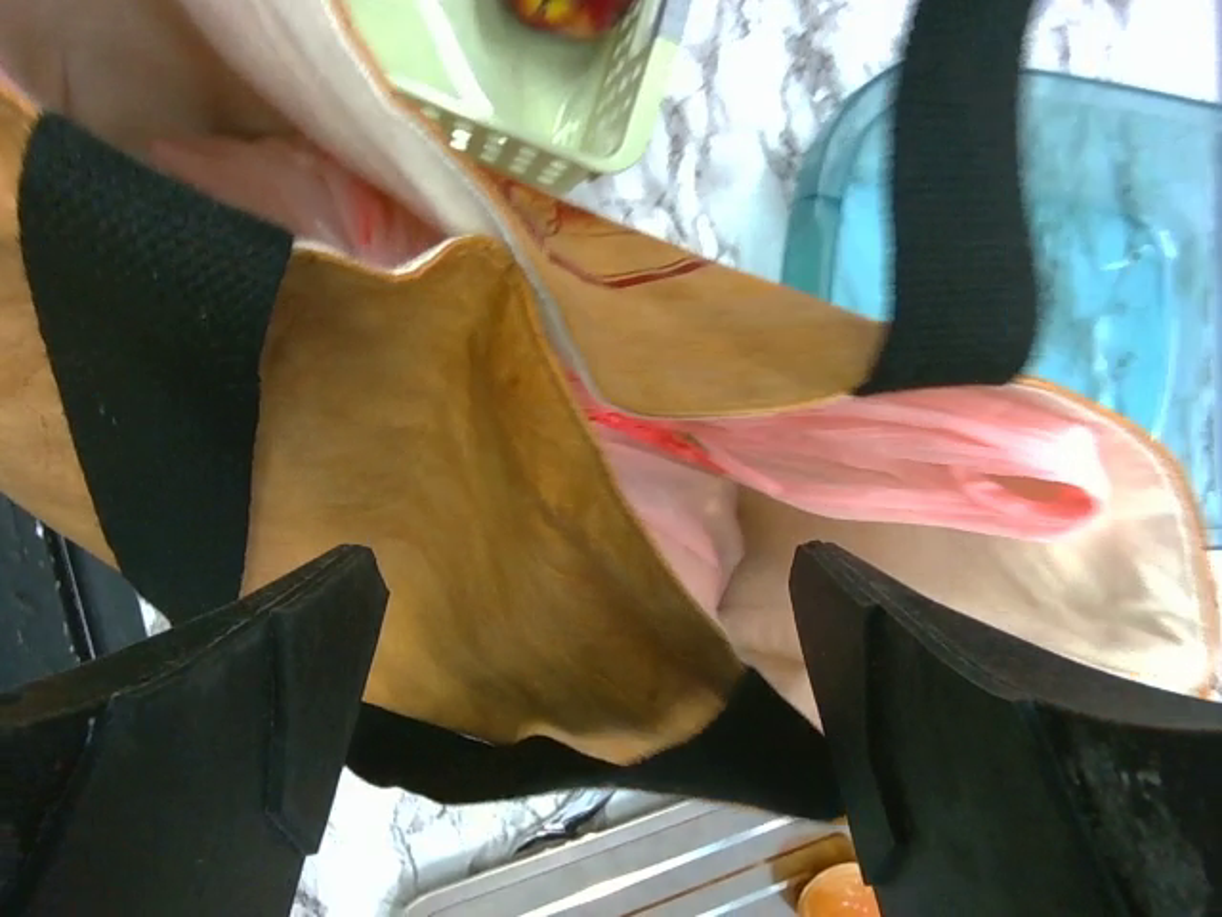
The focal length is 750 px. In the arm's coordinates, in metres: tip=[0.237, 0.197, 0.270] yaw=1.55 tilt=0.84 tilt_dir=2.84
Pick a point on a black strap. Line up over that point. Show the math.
Black strap: at (155, 281)
Going straight down, the gripper lands at: (569, 549)
Error right in the image: about -0.069 m
Error up in the image: about 0.050 m
Image right, in the arm's axes = (cos(yaw), sin(yaw)) = (cos(1.55), sin(1.55)) = (0.021, 1.000)
Image up, in the arm's axes = (-sin(yaw), cos(yaw)) = (-1.000, 0.021)
Move = error right * image right + error up * image up = -0.069 * (0.021, 1.000) + 0.050 * (-1.000, 0.021) = (-0.051, -0.068) m
Goal = tip + move = (0.237, 0.197) + (-0.051, -0.068) = (0.186, 0.129) m
Length of the move = sqrt((-0.051)^2 + (-0.068)^2) = 0.085 m
Lined up to begin with (within 0.02 m)? 0.085 >= 0.02, so no
